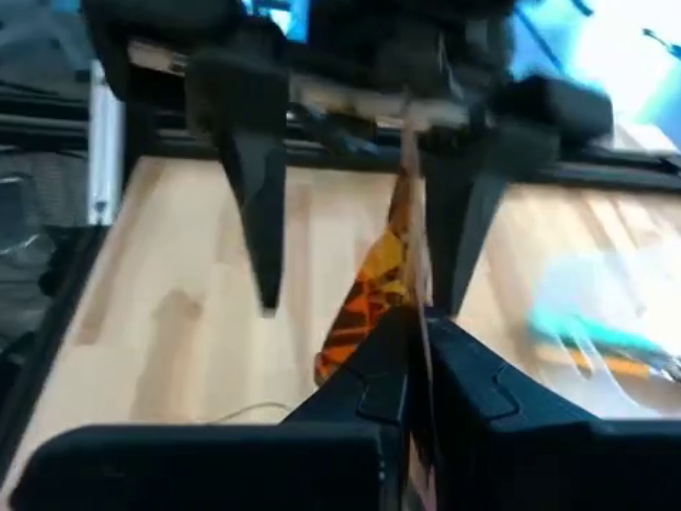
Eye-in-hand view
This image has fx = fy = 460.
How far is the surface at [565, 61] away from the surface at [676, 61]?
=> Best guess: 3.4 feet.
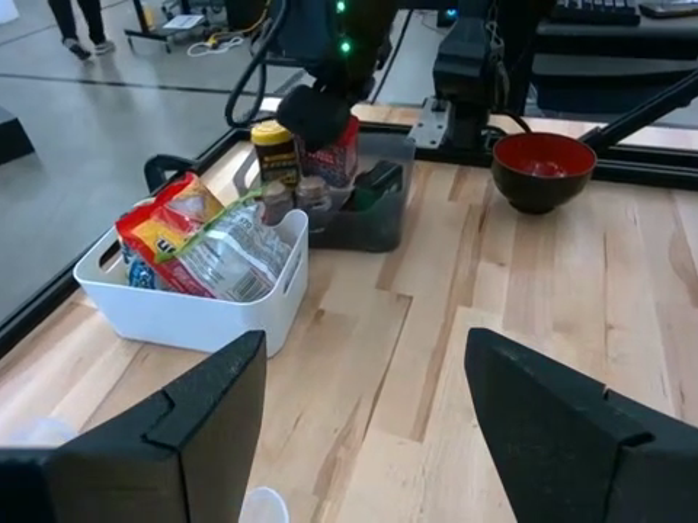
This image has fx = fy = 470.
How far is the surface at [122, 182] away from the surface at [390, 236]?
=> Best guess: 8.1 feet.
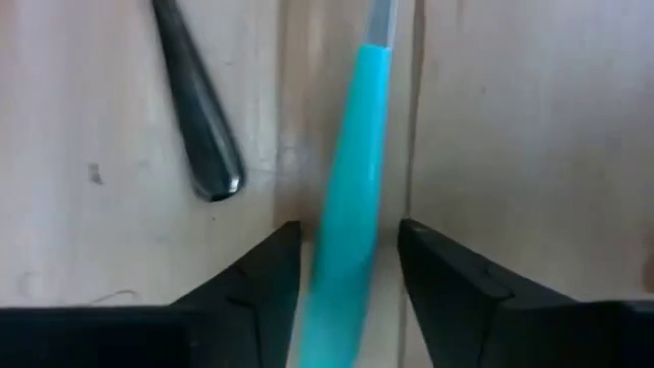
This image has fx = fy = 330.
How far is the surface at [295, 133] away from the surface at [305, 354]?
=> Best guess: 0.2 feet.
